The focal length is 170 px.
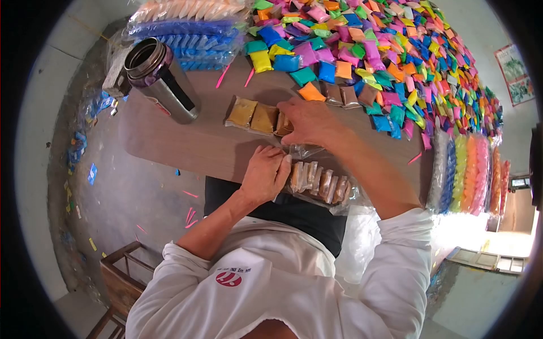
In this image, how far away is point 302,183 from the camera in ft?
1.030

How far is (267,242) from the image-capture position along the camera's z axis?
1.130 feet

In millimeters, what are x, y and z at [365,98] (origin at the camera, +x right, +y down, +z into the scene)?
(232, -185, 402)

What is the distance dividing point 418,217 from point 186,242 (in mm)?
428

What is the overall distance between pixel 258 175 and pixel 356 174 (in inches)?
6.70

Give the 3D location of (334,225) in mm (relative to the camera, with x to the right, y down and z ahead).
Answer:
(161, 175, 479)

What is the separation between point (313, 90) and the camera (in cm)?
38.3

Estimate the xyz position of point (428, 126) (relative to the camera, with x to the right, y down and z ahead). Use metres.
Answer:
(0.539, -0.145, 0.441)

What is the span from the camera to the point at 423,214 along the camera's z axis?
195 millimetres

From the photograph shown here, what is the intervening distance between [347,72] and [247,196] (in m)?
0.408

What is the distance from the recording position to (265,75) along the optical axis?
390mm

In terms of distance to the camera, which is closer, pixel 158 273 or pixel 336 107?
pixel 158 273

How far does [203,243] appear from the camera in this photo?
0.998 feet

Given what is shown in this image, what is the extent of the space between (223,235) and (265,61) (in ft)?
1.349

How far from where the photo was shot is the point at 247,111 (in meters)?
0.364

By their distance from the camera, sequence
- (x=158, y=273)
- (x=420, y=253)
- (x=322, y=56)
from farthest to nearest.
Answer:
(x=322, y=56) → (x=158, y=273) → (x=420, y=253)

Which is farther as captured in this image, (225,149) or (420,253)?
(225,149)

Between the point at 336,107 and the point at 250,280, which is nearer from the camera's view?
the point at 250,280

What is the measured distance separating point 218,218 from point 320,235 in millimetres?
277

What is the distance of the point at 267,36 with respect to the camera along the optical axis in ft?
1.189

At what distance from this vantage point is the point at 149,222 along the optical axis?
84.9 centimetres

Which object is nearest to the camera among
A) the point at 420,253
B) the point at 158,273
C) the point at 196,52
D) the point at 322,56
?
the point at 420,253

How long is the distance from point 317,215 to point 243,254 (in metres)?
0.255
